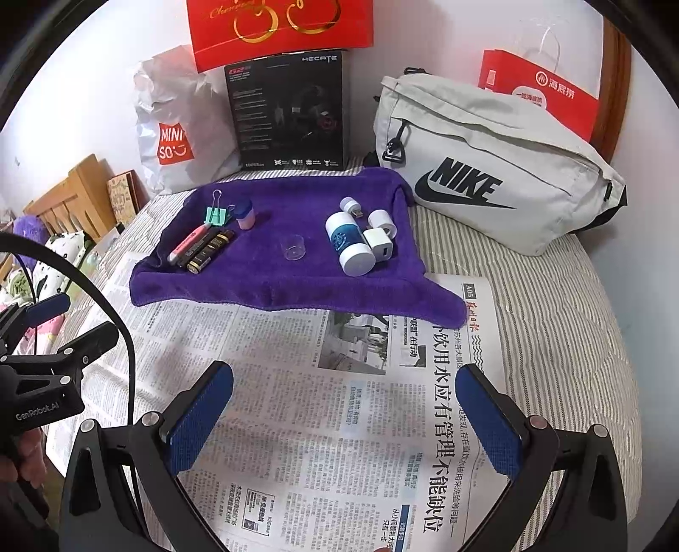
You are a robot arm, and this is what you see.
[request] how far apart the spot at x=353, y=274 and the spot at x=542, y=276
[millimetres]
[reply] About 267 millimetres apart.
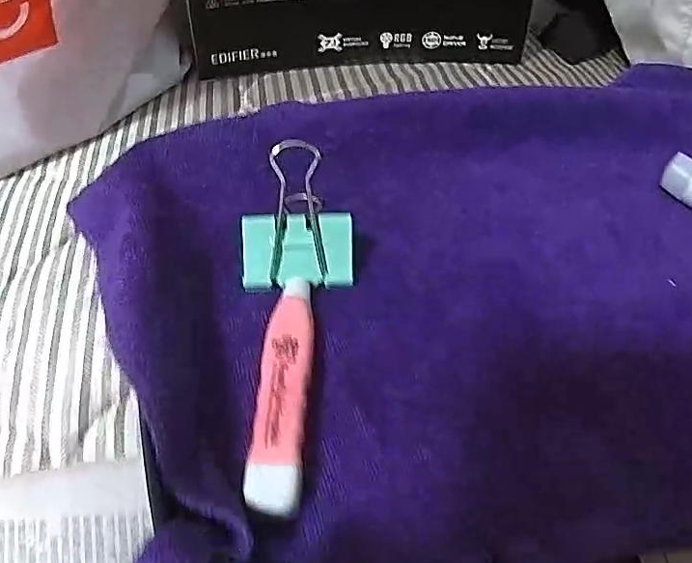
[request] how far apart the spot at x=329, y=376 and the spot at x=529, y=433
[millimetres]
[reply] About 69 millimetres apart.
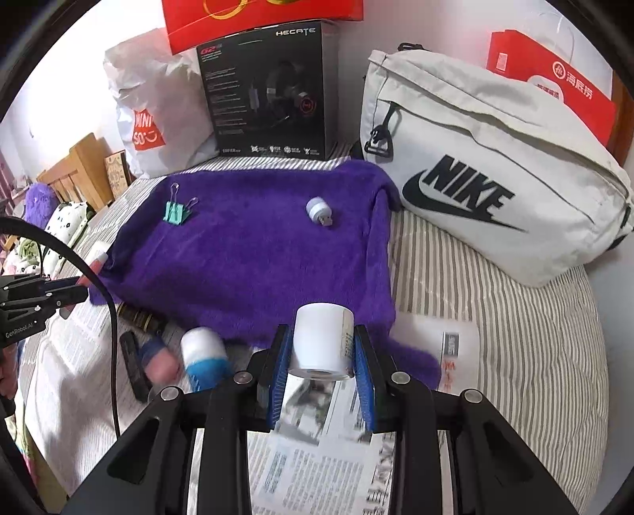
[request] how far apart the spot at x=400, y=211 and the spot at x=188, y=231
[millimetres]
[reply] About 269 millimetres apart.
